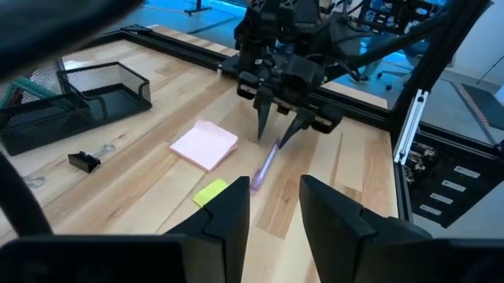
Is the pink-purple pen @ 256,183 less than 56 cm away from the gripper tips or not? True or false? True.
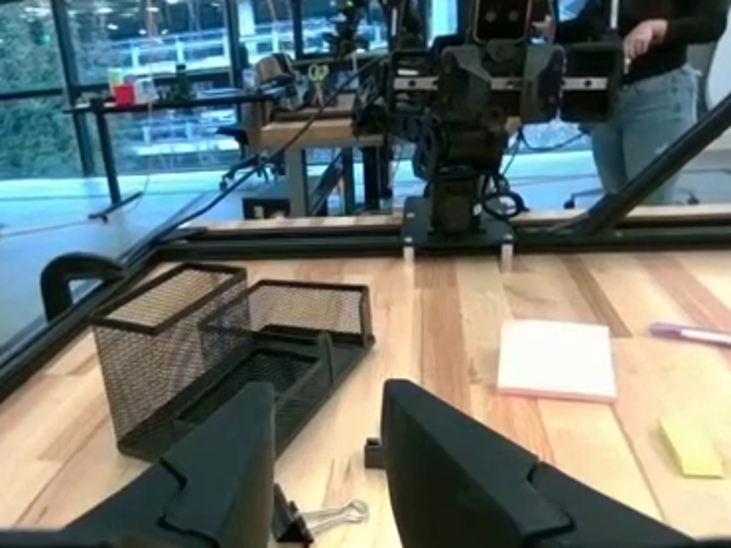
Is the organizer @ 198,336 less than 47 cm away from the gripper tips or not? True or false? True.
